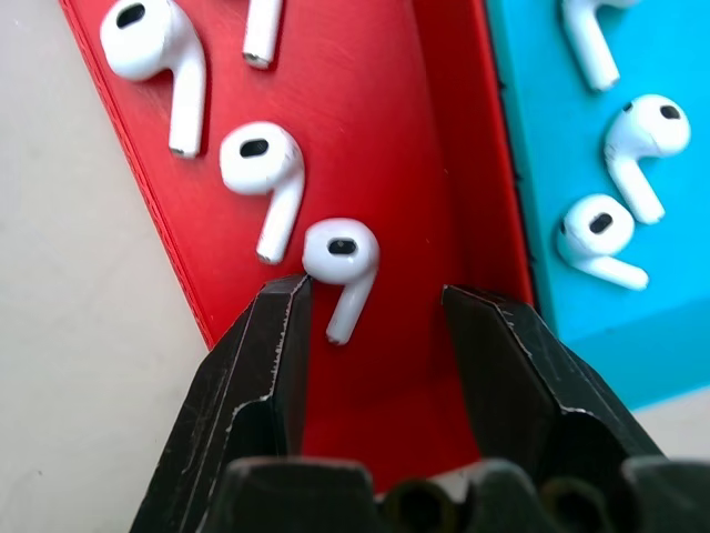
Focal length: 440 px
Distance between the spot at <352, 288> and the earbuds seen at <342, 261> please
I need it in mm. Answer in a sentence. The distance from the spot at <352, 288> to the earbuds seen at <342, 261> is 10 mm.
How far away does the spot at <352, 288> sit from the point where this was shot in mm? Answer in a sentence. From the viewpoint of this photo, the spot at <352, 288> is 102 mm away.
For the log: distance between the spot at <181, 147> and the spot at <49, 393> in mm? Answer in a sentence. In the real scene, the spot at <181, 147> and the spot at <49, 393> are separated by 69 mm, point to point.
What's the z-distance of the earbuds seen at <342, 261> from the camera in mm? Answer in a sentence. The z-distance from the camera to the earbuds seen at <342, 261> is 94 mm.
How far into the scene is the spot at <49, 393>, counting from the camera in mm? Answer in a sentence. From the lens, the spot at <49, 393> is about 105 mm away.
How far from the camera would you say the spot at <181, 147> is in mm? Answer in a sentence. The spot at <181, 147> sits 91 mm from the camera.
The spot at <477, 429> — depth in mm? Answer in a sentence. The spot at <477, 429> appears at a camera distance of 86 mm.
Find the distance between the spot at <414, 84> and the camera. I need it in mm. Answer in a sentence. In camera coordinates, the spot at <414, 84> has a depth of 98 mm.
